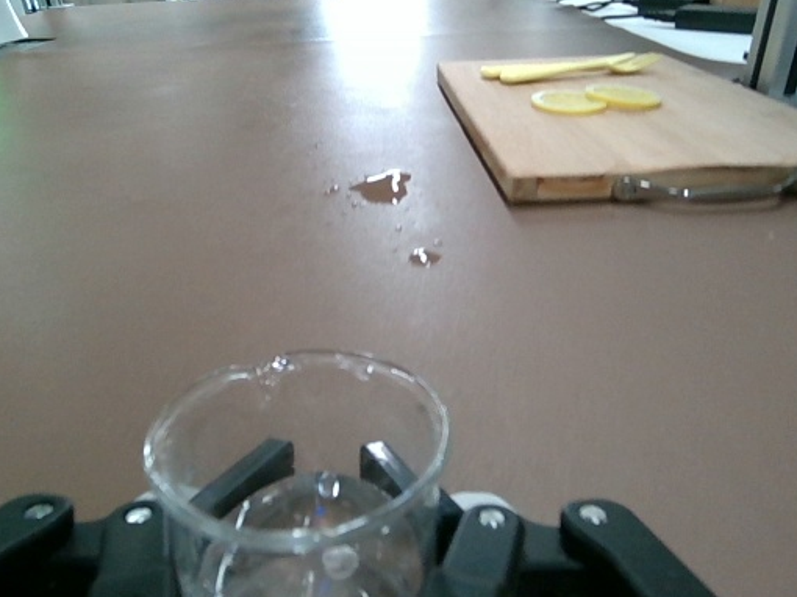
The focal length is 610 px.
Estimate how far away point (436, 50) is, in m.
0.788
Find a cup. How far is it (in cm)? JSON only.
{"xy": [294, 466], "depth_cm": 13.6}
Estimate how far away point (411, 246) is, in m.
0.314
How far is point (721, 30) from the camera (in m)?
0.856
